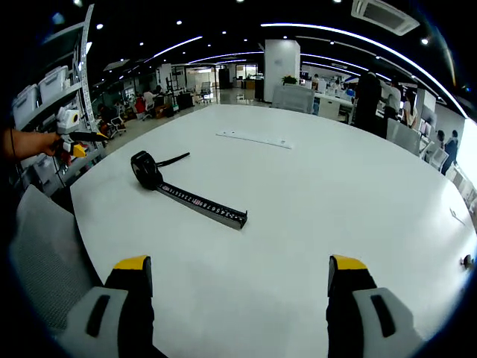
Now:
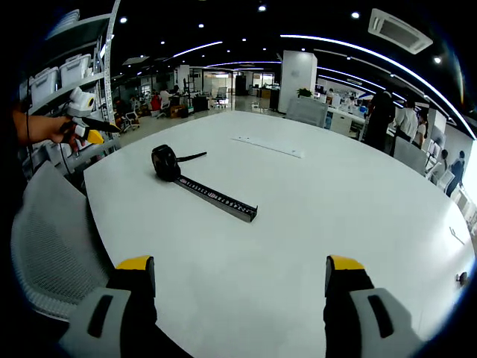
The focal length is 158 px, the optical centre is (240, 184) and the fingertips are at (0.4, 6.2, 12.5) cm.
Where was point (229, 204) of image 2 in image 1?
[216, 210]
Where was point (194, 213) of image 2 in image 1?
[180, 224]
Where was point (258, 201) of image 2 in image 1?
[248, 203]
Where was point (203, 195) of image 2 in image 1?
[187, 202]
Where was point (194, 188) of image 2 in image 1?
[177, 195]
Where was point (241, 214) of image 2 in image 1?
[229, 221]
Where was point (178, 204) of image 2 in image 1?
[162, 215]
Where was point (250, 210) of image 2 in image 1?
[239, 216]
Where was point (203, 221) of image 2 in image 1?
[190, 232]
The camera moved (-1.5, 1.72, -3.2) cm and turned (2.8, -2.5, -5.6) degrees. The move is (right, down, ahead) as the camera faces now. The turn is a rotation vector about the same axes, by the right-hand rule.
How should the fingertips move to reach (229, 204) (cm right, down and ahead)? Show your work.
In image 1: (216, 210)
Lens distortion: small
Without the rotation = (216, 210) rotated by (-2.8, 2.5, 5.6) degrees = (220, 216)
Disparity in y = 216 - 204 = 12 px
Pixels from centre = 216 - 184 = 32 px
Depth = (focal length * move down - pixels from centre * move ahead) / disparity = (158 * 1.72 - 32 * (-3.2)) / 12 = (271.76 - (-102.4)) / 12 = 374.16 / 12 = 31.2 cm
Right of the camera = (x - centre x) * depth / focal length = (229 - 240) * 31.2 / 158 = -2.2 cm
Down from the camera = (y - centre y) * depth / focal length = (204 - 184) * 31.2 / 158 = 3.9 cm
Offset = (right, down, depth) - fingertips = (-2.2, 3.9, 31.2) - (0.4, 6.2, 12.5) = (-2.6, -2.3, 18.7) cm
Would closing now pinch that exact spot? no
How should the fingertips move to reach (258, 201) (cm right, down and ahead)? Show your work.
In image 1: (248, 203)
Lens distortion: small
Without the rotation = (248, 203) rotated by (-2.8, 2.5, 5.6) degrees = (253, 212)
Disparity in y = 212 - 201 = 11 px
Pixels from centre = 212 - 184 = 28 px
Depth = (focal length * move down - pixels from centre * move ahead) / disparity = (158 * 1.72 - 28 * (-3.2)) / 11 = (271.76 - (-89.6)) / 11 = 361.36 / 11 = 32.9 cm
Right of the camera = (x - centre x) * depth / focal length = (258 - 240) * 32.9 / 158 = 3.7 cm
Down from the camera = (y - centre y) * depth / focal length = (201 - 184) * 32.9 / 158 = 3.5 cm
Offset = (right, down, depth) - fingertips = (3.7, 3.5, 32.9) - (0.4, 6.2, 12.5) = (3.3, -2.7, 20.4) cm
Would closing now pinch that exact spot? no
